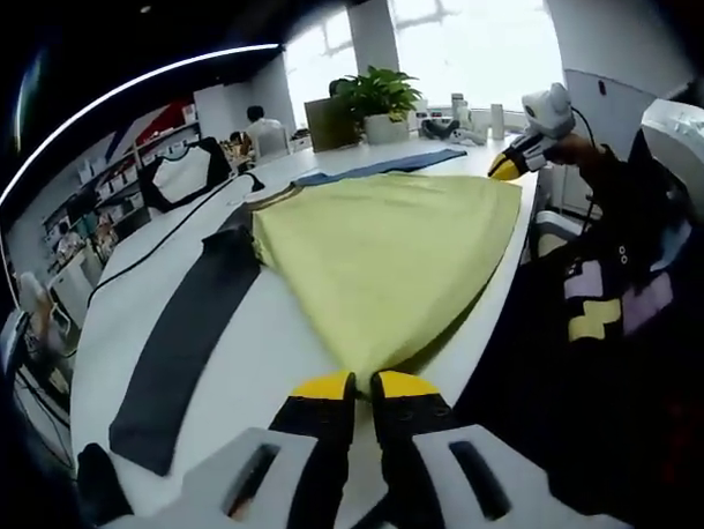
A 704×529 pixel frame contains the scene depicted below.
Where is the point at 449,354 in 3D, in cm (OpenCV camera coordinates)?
(5.8, 5.4, 13.0)

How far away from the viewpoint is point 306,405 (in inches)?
2.99

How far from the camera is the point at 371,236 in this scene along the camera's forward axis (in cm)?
23.9

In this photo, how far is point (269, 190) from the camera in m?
0.56

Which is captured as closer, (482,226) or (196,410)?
(196,410)

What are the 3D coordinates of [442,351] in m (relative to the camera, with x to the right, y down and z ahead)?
(0.054, 0.053, 0.132)

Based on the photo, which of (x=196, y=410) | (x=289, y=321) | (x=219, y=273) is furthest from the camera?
(x=219, y=273)

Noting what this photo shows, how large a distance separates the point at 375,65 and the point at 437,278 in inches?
124.05

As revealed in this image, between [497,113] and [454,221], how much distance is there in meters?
0.99

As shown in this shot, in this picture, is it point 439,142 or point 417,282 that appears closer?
point 417,282

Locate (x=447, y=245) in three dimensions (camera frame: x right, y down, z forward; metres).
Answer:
(0.084, -0.017, 0.203)

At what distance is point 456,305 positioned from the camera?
15.3cm

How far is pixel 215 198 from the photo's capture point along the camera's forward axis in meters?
0.68

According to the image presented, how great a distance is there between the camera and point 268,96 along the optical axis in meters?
3.86

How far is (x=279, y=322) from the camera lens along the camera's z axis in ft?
0.59

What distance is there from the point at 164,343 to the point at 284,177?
1.921 ft

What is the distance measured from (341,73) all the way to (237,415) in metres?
3.79

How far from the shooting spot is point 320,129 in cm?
98.5

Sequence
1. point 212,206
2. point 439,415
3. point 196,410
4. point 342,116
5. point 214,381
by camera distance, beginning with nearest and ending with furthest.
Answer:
point 439,415, point 196,410, point 214,381, point 212,206, point 342,116

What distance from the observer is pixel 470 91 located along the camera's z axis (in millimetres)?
1746

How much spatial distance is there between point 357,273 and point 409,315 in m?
0.06

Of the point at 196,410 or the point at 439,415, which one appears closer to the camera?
the point at 439,415

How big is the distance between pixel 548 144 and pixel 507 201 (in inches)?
5.44
